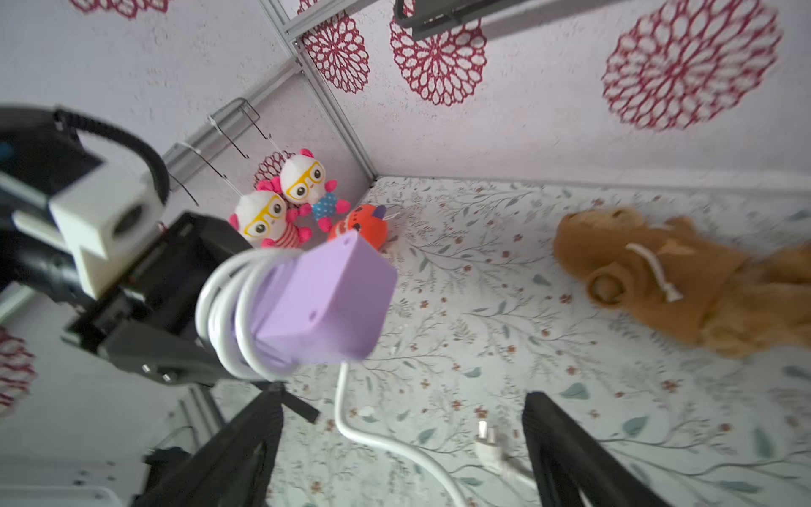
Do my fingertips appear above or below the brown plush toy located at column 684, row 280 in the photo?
Below.

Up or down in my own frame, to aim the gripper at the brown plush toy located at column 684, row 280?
down

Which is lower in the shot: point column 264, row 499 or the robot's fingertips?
Point column 264, row 499.

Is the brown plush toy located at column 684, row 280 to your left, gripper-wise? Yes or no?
No.

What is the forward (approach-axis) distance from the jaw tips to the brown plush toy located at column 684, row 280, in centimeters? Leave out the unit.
19.2

